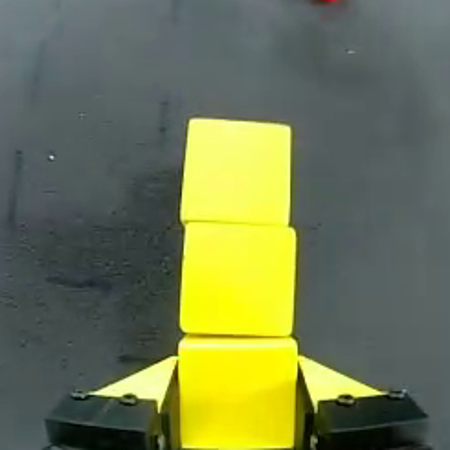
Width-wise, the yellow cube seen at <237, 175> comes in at 2.8 centimeters.
